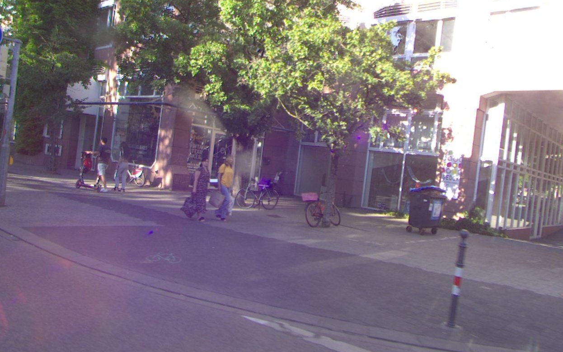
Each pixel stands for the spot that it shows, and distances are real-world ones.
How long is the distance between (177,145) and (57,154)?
5.45m

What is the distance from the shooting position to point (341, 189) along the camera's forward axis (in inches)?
787

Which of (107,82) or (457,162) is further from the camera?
(107,82)

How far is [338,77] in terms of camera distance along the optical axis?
10.5 meters

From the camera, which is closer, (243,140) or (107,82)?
(243,140)

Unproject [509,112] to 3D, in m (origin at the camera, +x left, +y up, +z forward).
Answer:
(-10.16, 2.70, 19.43)

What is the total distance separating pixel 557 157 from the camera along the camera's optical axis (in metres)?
23.4

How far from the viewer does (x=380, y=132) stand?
11895 mm

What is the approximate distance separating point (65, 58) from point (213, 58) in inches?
399

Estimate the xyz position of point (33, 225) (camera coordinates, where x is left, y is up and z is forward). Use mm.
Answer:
(4380, -844, 8089)

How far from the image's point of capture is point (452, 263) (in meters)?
9.23

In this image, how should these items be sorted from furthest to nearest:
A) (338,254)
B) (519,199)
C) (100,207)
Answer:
(519,199), (100,207), (338,254)

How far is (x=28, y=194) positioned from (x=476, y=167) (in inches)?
580

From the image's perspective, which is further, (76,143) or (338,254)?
(76,143)

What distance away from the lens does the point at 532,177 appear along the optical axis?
65.1 ft

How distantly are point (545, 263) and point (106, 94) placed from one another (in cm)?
1918

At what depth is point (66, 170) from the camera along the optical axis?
73.4 ft

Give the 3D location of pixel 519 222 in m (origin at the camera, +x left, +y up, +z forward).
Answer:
(-10.45, -1.94, 19.16)

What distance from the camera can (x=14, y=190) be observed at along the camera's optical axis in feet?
40.5

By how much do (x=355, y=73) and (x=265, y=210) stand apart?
7350mm

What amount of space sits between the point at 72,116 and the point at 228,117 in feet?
30.2

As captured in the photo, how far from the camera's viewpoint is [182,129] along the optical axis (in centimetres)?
1769

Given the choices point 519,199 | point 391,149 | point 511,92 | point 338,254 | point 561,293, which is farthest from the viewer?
point 519,199
